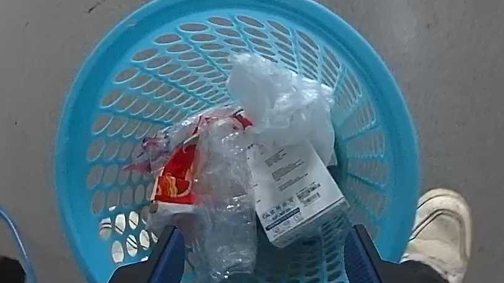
1. Width of the white box at 295,189 please.
The width of the white box at 295,189 is 7.2 cm.
2. The round blue basket at 159,68 is how far from the camera?
The estimated depth of the round blue basket at 159,68 from the camera is 32.3 cm.
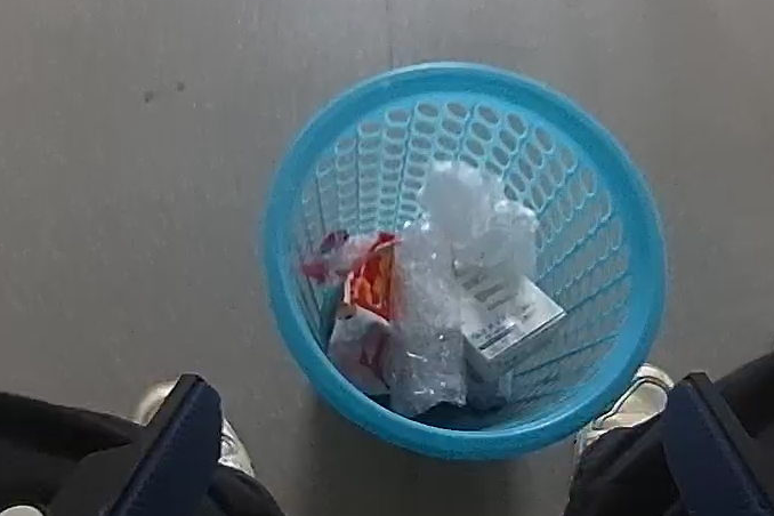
3. Width of the blue perforated plastic basket at 359,161 please.
The width of the blue perforated plastic basket at 359,161 is 26.3 cm.
4. The blue perforated plastic basket at 359,161 is how far from the camera?
The estimated depth of the blue perforated plastic basket at 359,161 from the camera is 55.2 cm.
